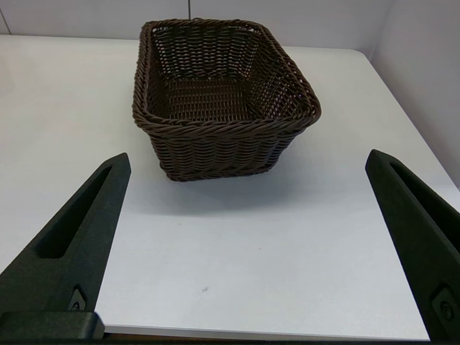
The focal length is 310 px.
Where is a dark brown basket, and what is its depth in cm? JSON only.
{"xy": [225, 102], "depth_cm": 50.0}
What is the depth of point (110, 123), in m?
0.46
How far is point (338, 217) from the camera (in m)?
0.34
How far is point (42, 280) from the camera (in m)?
0.07
